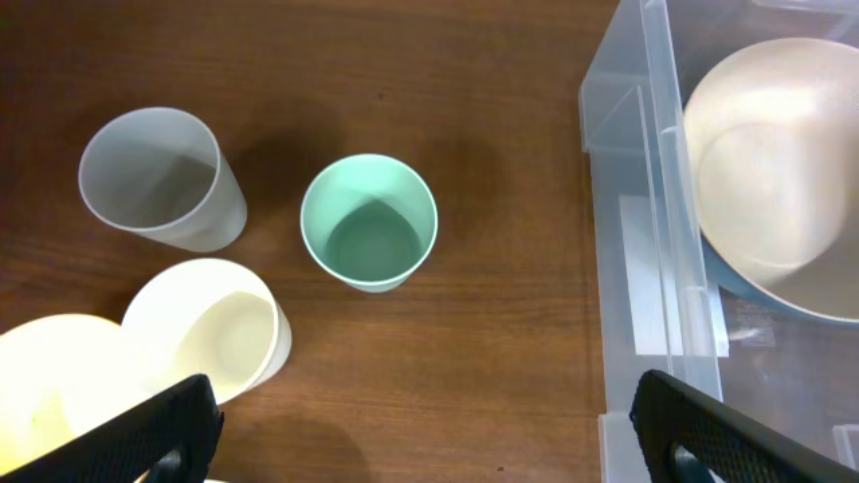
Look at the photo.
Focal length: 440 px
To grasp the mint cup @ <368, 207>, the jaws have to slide left.
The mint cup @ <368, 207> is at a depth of 31.6cm.
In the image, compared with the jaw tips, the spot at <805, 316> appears higher.
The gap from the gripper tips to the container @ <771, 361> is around 34.4cm.
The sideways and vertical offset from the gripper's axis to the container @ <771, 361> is 25.3cm right and 14.8cm down.
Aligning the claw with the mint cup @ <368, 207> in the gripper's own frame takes 4.5cm left and 4.3cm down.
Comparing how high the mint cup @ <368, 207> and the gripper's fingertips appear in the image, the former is higher.
